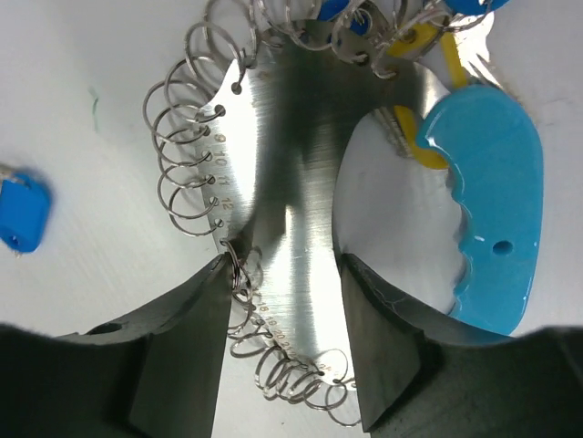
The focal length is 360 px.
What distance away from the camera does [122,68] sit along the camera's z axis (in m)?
0.13

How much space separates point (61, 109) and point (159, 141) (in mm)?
42

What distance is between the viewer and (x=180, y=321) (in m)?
0.08

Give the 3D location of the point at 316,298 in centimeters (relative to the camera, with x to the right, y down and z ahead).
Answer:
(1.1, 3.5, 15.7)

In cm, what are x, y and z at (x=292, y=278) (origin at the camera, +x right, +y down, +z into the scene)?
(0.1, 2.5, 15.4)

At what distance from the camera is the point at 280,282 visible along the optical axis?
0.510 ft

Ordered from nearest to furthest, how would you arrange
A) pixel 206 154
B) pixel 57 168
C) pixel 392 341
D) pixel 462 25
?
pixel 392 341, pixel 462 25, pixel 206 154, pixel 57 168

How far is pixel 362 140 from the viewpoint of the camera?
12.2cm

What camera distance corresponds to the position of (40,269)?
18.8 centimetres

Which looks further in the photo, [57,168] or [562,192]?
[57,168]

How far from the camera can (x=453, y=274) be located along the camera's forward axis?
142 mm

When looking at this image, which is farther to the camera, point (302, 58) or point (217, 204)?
point (217, 204)

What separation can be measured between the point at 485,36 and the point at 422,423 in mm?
103

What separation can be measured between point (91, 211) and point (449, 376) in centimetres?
16.1

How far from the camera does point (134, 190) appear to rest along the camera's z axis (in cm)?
15.1

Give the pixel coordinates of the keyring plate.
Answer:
(291,229)

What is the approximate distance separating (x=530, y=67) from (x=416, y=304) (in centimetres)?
7.7

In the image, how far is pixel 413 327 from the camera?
75mm
